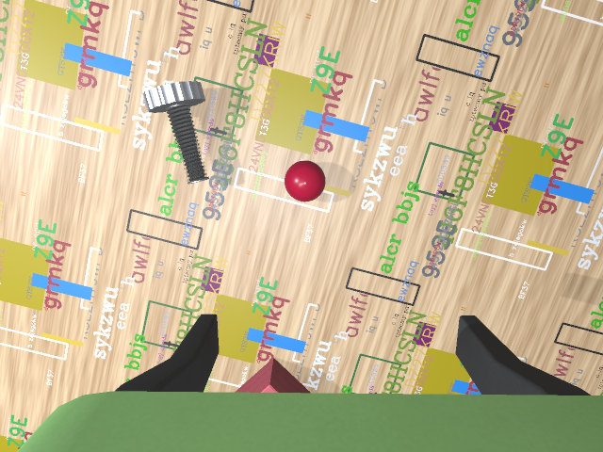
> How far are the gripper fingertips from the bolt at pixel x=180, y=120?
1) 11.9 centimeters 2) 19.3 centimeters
2) 19.3 centimeters
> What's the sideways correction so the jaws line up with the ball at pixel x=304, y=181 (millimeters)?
Left 12 millimeters.
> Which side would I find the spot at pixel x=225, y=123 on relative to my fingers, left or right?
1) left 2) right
1) left
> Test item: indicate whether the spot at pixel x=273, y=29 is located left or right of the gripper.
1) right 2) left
2) left
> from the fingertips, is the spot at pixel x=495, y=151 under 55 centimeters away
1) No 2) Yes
2) Yes
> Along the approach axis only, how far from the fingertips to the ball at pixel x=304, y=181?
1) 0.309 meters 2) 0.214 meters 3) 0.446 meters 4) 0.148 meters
4) 0.148 meters
